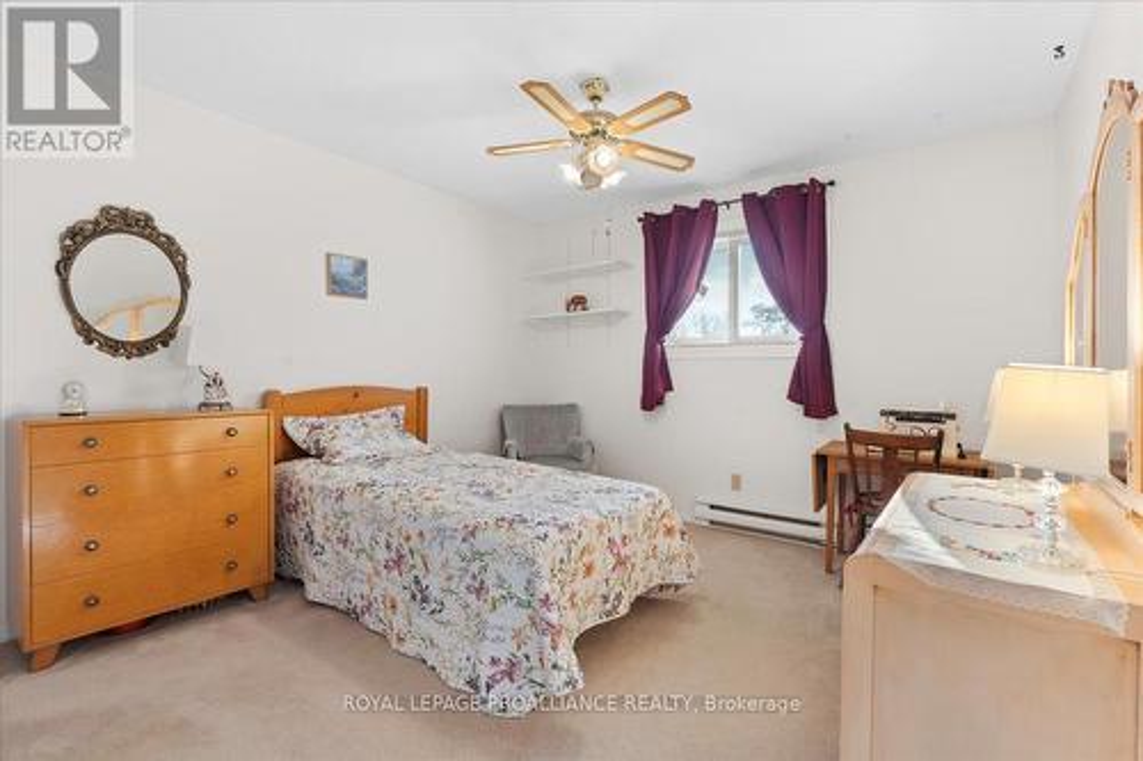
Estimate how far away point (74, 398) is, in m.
2.381
